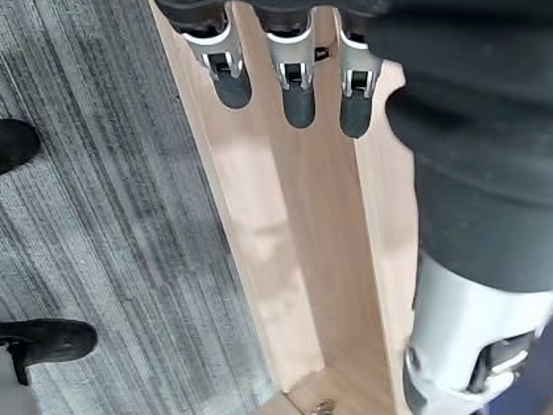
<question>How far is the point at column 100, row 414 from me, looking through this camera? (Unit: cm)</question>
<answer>76.0</answer>
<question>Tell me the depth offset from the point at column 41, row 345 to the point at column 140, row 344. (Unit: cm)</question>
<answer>10.2</answer>
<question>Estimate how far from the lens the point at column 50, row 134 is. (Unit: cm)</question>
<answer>64.0</answer>
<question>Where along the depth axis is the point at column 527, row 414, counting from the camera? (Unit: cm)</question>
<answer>59.7</answer>
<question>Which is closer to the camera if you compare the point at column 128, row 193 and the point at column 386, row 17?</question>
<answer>point at column 386, row 17</answer>
